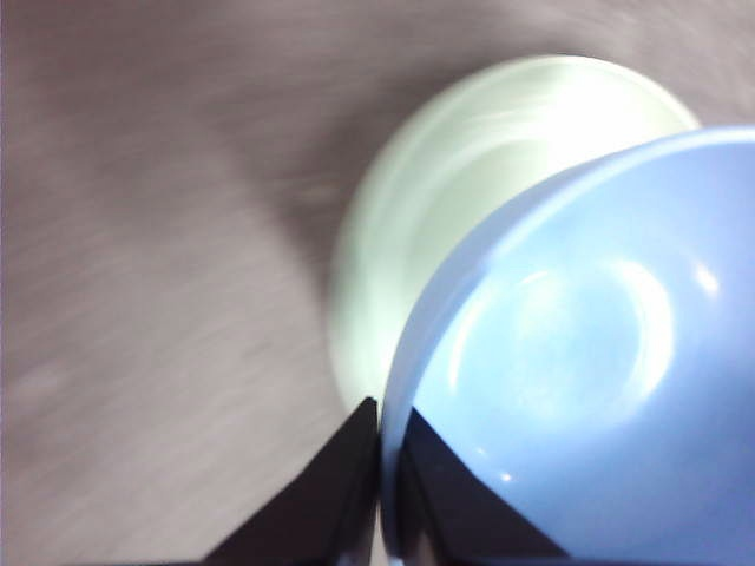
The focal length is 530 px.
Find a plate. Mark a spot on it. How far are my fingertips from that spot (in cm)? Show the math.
Where the fingertips would meet: pixel (390, 412), depth ≈ 12.3 cm
Plate: pixel (472, 177), depth ≈ 24.2 cm
Ahead = object depth - fingertip depth = 24.2 - 12.3 = 11.9 cm
Right of the fingertips ≈ 3.8 cm
Down from the fingertips ≈ -7.8 cm
Straight-line distance = √(ahead² + right² + down²) = √(11.9² + 3.8² + (-7.8)²) = 14.7 cm
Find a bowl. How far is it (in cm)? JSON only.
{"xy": [590, 367], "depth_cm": 17.5}
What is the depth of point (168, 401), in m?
0.219
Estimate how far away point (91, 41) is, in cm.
19.7
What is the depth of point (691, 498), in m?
0.162
